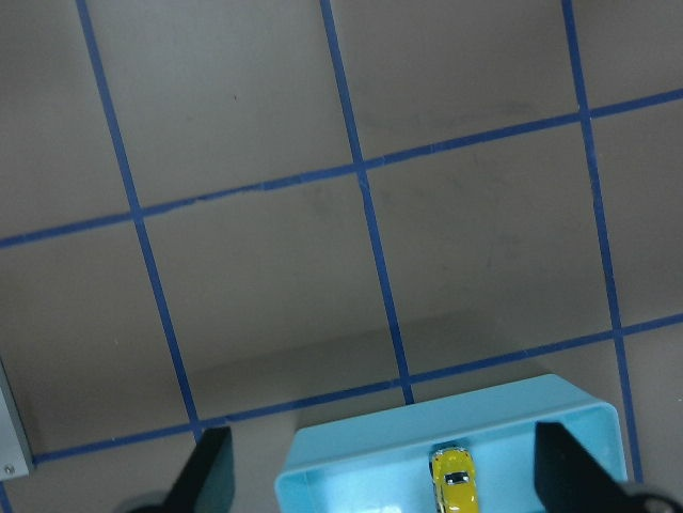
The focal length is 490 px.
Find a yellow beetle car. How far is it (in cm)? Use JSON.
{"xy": [451, 465], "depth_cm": 50.4}
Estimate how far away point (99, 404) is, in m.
0.551
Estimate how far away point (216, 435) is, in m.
0.138
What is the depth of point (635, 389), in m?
0.548
